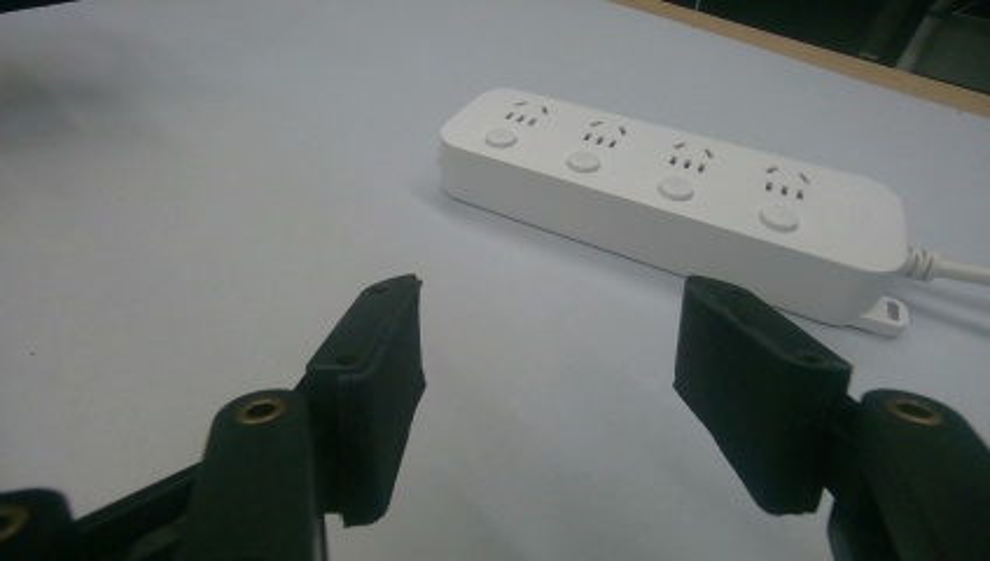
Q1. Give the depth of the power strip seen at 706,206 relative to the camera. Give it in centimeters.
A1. 21 cm

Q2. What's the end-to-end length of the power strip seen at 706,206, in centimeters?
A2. 19 cm

